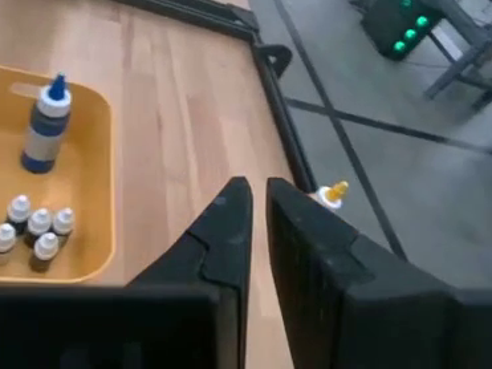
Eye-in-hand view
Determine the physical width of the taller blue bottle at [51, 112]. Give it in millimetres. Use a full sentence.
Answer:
In reality, the taller blue bottle at [51, 112] is 31 mm wide.
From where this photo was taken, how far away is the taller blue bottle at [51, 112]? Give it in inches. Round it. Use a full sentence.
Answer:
The estimated depth of the taller blue bottle at [51, 112] from the camera is 15 in.
